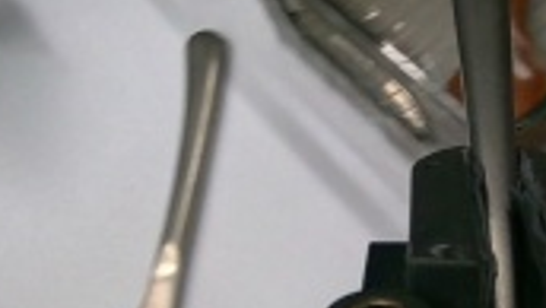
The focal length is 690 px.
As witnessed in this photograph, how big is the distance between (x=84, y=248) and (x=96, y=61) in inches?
3.77

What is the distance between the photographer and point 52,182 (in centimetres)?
31.4

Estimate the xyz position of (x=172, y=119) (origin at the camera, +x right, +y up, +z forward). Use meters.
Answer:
(-0.041, 0.015, 0.310)

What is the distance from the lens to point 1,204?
1.041 ft

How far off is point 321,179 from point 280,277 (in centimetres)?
4.1

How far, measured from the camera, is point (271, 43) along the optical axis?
1.033 ft

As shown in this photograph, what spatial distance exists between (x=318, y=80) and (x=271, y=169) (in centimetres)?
4.5

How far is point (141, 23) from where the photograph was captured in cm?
34.8

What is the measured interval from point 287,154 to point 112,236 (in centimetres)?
7.5

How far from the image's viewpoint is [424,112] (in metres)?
0.208

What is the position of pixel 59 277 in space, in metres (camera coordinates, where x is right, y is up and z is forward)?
(-0.080, -0.048, 0.288)

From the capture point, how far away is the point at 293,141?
0.284m

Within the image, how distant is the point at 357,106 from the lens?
0.919 feet

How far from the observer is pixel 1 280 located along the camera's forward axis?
11.68 inches

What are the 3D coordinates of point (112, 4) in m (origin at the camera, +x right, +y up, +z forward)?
(-0.075, 0.073, 0.361)

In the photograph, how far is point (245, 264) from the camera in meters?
0.263

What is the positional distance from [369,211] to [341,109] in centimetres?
4.9

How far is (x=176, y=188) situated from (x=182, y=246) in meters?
0.026
